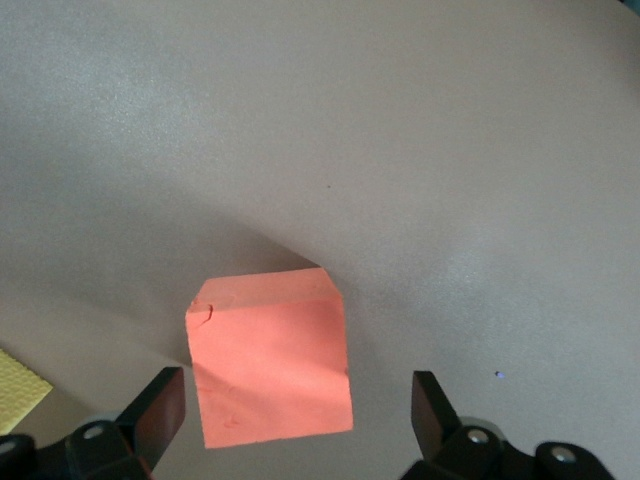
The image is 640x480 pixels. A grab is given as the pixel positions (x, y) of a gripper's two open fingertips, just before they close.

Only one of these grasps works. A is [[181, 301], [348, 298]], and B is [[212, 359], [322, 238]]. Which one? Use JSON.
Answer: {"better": "A", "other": "finger_hits_object"}

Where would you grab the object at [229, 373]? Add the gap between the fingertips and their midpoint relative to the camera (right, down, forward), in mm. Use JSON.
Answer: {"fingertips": [[183, 355], [359, 333]], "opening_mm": 83, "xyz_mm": [-23, 48, 183]}

